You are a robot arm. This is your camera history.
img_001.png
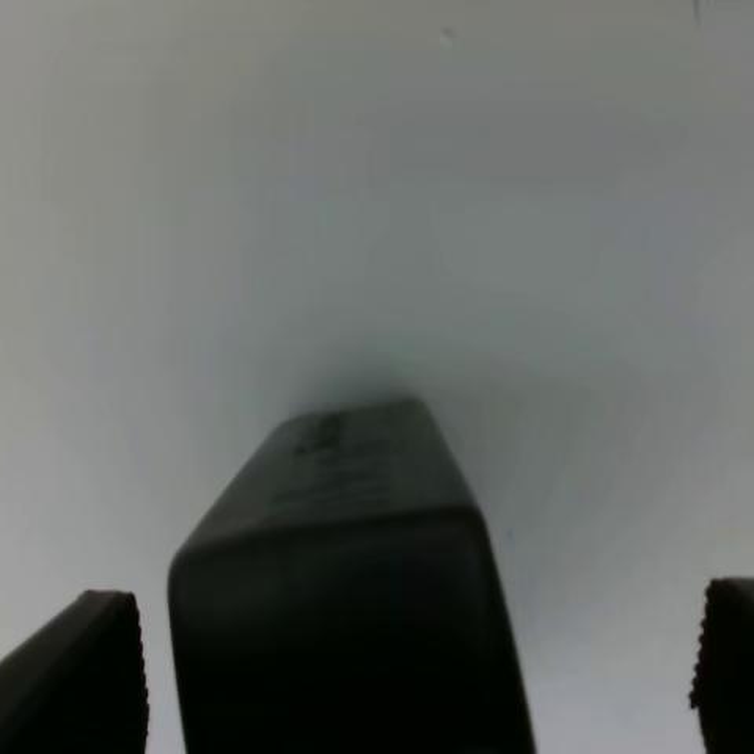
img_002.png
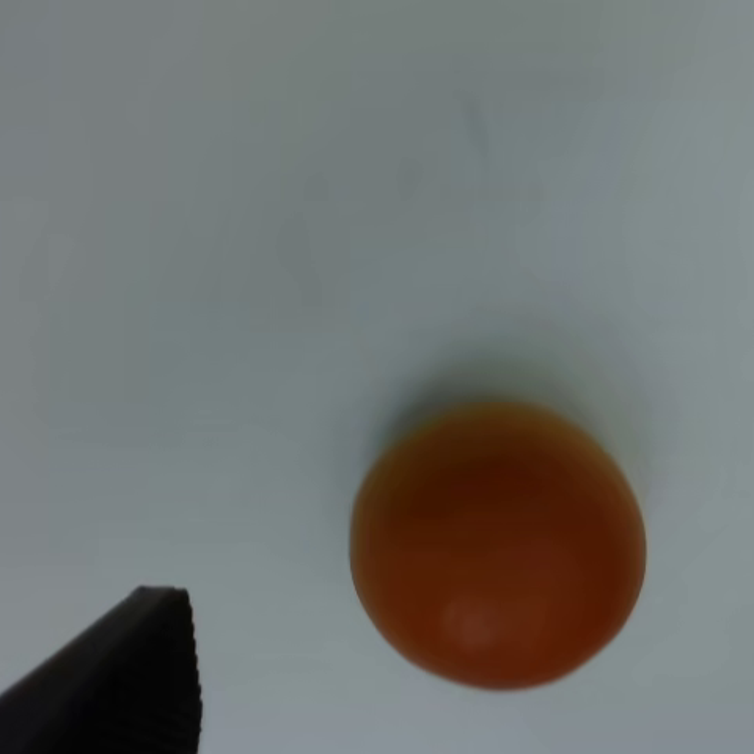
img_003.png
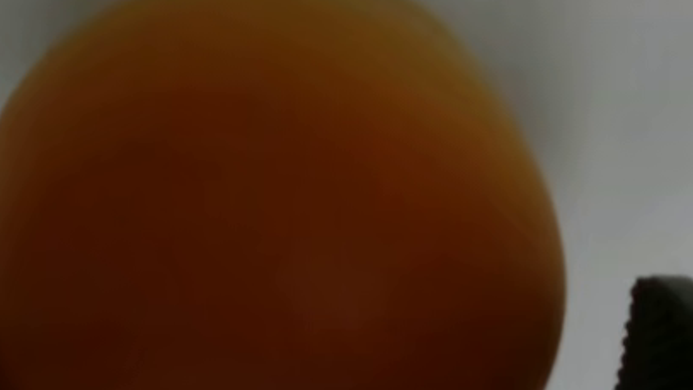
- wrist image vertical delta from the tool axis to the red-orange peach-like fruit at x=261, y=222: 1.0 in up.
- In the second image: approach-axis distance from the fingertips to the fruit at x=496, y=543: 2.9 in.
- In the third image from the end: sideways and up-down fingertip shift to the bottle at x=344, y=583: 0.4 in to the left, 0.7 in up.
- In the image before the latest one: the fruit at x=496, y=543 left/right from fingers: 0.2 in to the right.
